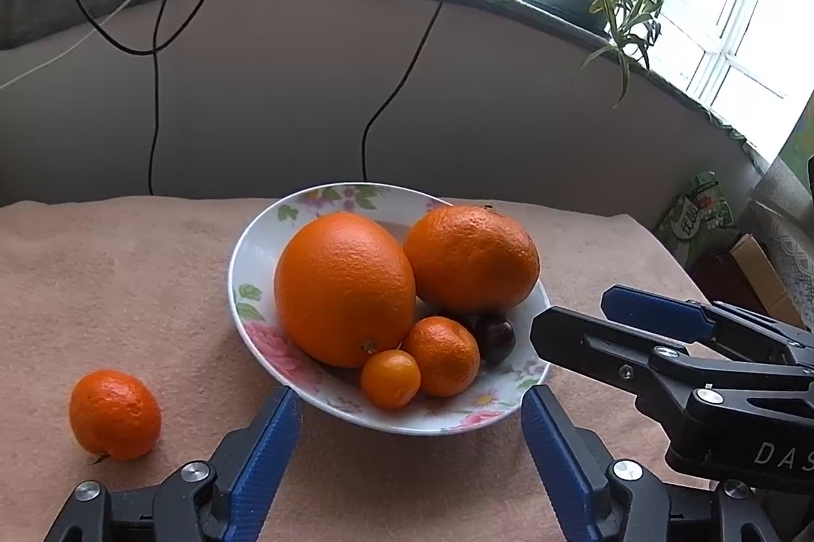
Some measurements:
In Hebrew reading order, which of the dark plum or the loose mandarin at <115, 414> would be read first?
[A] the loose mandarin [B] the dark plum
B
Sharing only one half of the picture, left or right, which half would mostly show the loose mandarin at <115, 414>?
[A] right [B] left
B
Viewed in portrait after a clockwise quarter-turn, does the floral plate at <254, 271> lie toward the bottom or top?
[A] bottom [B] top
B
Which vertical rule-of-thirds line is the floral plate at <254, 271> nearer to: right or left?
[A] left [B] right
A
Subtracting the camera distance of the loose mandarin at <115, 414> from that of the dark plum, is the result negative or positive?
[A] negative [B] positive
B
